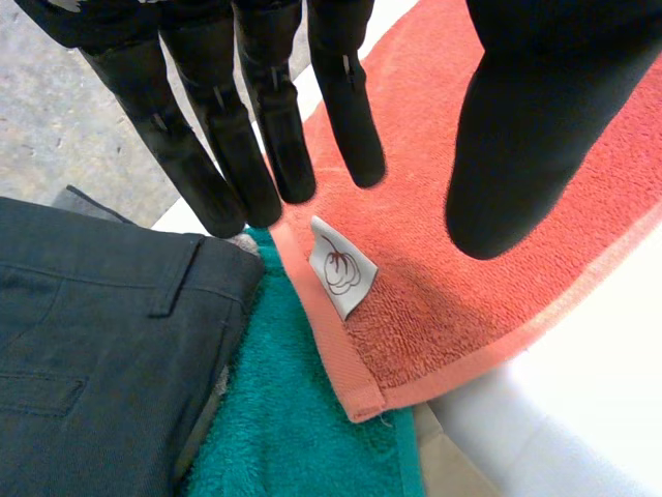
From this vantage point, how far off is pixel 622,479, in mm?

139 mm

Find the depth of pixel 400,177. Answer in mm.

265 mm

Find the distance between pixel 564,443 and the camera. Answer in mm.

151 mm

Can you tell how far pixel 508,373 is from the camera, in mm?

173 mm

Range to the green towel @ 300,425, in mm?

168 mm

The green towel @ 300,425 from the small white label @ 341,268, distance, in mm?

80 mm

